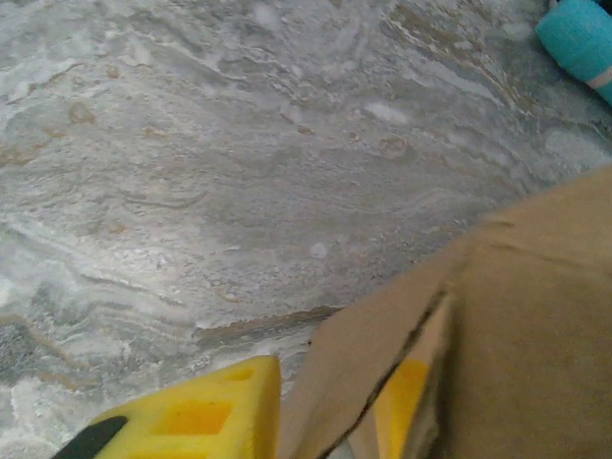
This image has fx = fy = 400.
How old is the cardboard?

I can't tell its age from the photo.

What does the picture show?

A close view of a grey marbled surface with brown cardboard, a yellow gripper part and a teal object in the top right corner.

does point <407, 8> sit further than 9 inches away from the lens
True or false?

True.

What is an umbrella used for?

An umbrella is used to keep off rain or sun.

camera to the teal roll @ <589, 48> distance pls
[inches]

Estimated at 11.7 inches.

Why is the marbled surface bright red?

The marbled surface is actually grey, not red.

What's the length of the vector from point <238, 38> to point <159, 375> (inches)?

I get 8.7 inches.

